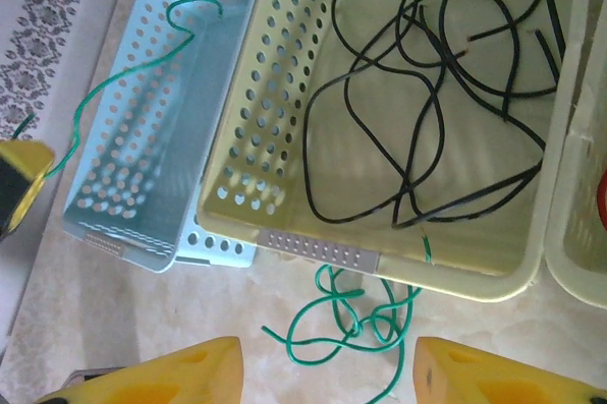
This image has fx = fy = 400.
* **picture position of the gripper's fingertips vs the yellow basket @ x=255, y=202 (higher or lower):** lower
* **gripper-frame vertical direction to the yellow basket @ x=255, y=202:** down
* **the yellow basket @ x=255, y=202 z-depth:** 12.0 inches
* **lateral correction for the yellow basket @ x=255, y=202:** left
